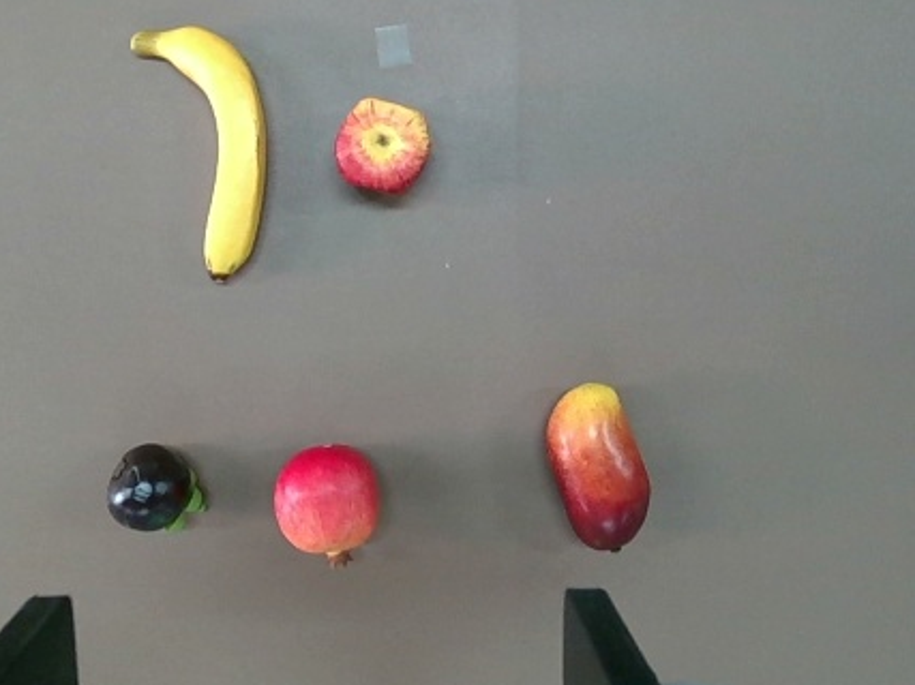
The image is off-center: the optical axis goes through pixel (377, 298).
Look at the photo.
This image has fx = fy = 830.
Estimate the camera-relative 3D coordinates of the apple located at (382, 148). Units: inches. Axes: x right, y down, z forward.
Answer: (0.1, -4.0, 22.0)
Along the camera axes (x right, y down, z forward), how far is the banana from the camera in each direction? Give signed values in inches.
Answer: (-5.1, -6.9, 23.2)
